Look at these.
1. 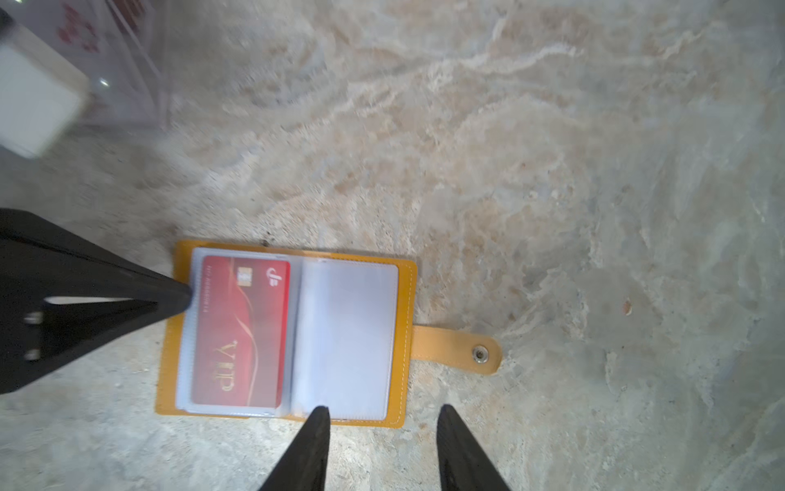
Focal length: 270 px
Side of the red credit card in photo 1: left.
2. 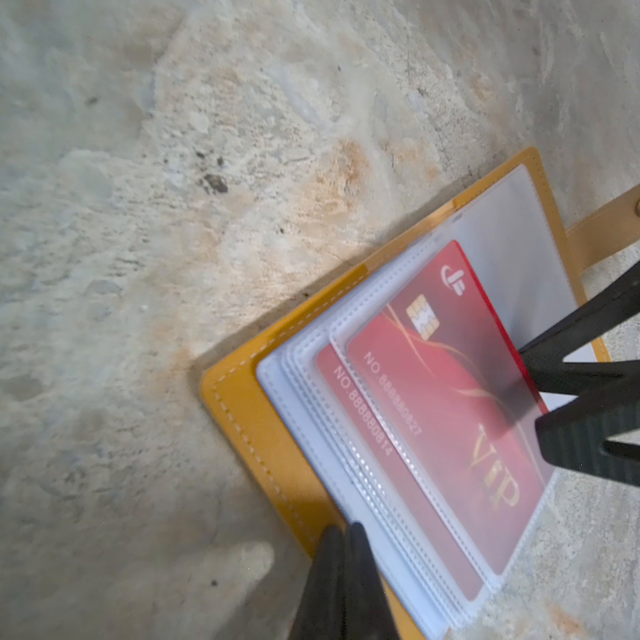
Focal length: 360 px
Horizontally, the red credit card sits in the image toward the right.
